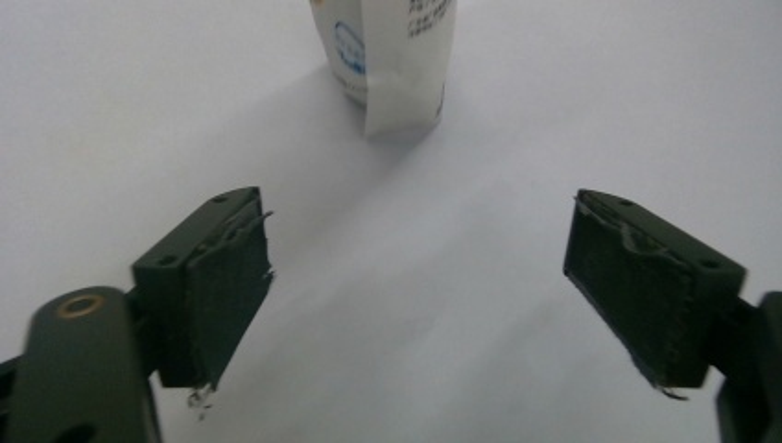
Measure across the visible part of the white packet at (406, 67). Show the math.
Actual span ≈ 4.2 cm
Endpoints: (332, 67), (447, 67)
Span in the image = 447 - 332 = 115 px
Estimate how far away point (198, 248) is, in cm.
7.4
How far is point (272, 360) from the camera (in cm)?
12.0
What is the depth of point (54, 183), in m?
0.14
